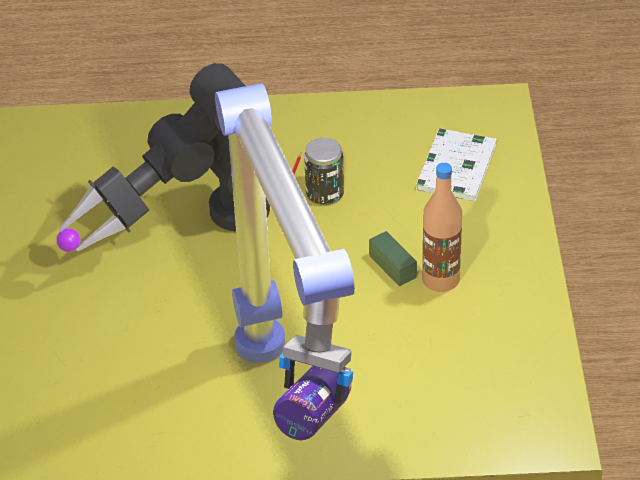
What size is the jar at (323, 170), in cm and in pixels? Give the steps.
Actual size ≈ 14.1 cm
Endpoints: (322, 138), (325, 204)
Size in pixels = sqrt((325 - 322)^2 + (204 - 138)^2) = 66 px
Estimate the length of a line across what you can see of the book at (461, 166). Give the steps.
Actual size ≈ 13.4 cm
Endpoints: (428, 154), (484, 175)
Size in pixels = sqrt((484 - 428)^2 + (175 - 154)^2) = 60 px
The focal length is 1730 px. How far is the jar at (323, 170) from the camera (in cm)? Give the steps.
Depth = focal length * actual size / size in pixels = 1730 * 14.1 / 66 = 369.6 cm
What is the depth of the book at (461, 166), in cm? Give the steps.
Depth = focal length * actual size / size in pixels = 1730 * 13.4 / 60 = 386.4 cm
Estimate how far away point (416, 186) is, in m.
3.67
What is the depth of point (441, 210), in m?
3.32
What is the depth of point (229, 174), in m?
3.49
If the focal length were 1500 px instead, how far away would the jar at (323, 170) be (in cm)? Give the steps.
Depth = focal length * actual size / size in pixels = 1500 * 14.1 / 66 = 320.5 cm
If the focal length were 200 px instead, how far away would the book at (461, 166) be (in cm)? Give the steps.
Depth = focal length * actual size / size in pixels = 200 * 13.4 / 60 = 44.7 cm
